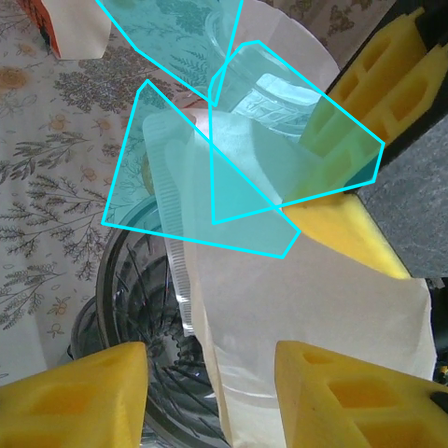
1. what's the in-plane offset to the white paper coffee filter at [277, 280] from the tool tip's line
Adjust 22 mm to the right and 1 mm up.
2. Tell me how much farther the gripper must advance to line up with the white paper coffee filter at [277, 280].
It's 33 mm.
